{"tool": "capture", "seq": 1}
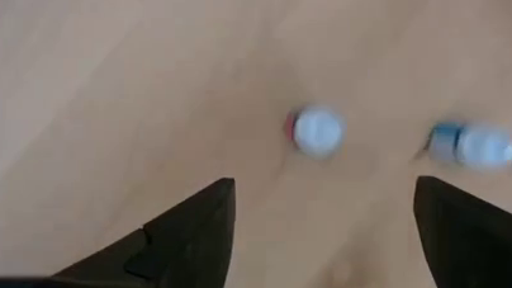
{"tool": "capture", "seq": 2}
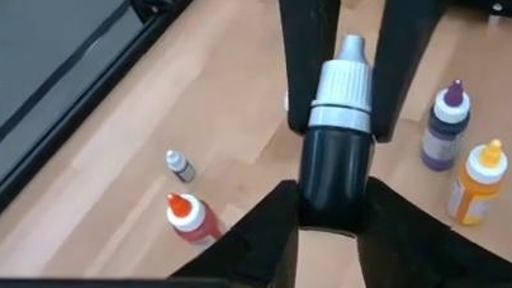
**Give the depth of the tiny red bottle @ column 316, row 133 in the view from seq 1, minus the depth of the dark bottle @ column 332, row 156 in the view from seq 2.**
6.8 cm.

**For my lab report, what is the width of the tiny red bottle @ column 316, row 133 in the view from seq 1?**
2.3 cm.

